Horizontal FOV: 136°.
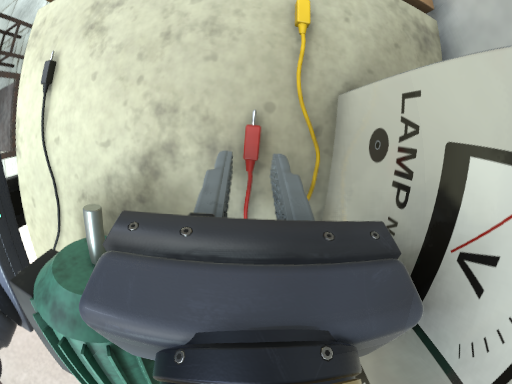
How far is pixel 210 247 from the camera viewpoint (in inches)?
2.60

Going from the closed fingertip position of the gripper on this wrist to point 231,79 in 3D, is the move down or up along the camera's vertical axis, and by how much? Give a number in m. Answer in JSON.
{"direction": "up", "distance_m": 0.078}

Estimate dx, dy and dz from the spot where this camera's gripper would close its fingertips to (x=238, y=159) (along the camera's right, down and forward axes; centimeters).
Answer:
(-1.3, -0.8, 2.9)

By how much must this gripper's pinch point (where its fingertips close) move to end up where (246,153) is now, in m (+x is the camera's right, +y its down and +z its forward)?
(-0.005, -0.011, 0.015)

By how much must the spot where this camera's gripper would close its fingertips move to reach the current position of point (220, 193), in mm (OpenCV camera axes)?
(-15, 22, -50)

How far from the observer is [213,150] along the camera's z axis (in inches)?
7.40

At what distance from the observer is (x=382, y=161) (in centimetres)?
11.4

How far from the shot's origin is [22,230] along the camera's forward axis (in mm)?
1032

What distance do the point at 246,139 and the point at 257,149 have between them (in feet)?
0.041

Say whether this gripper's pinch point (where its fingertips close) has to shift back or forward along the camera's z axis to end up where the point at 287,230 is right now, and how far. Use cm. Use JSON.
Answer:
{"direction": "back", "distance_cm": 8.7}

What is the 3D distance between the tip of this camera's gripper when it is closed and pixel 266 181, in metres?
0.039

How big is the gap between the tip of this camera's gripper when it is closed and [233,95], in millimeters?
67

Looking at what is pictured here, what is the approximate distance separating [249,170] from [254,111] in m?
0.051

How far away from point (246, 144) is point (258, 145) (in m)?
0.010

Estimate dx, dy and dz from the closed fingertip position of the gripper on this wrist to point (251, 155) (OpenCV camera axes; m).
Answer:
(-0.001, -0.009, 0.016)

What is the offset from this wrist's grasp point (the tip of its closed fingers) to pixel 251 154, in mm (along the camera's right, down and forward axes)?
(-1, -10, 15)

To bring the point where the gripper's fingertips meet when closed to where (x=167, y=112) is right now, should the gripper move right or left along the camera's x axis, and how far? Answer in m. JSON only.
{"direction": "left", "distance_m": 0.078}

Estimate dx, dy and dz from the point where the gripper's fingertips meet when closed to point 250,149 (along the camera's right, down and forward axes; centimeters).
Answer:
(-0.1, -1.4, 1.4)

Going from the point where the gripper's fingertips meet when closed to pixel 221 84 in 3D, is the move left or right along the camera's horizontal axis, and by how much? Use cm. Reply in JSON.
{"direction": "left", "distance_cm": 2.7}

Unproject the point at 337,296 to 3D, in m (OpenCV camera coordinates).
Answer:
(0.023, 0.030, 0.053)
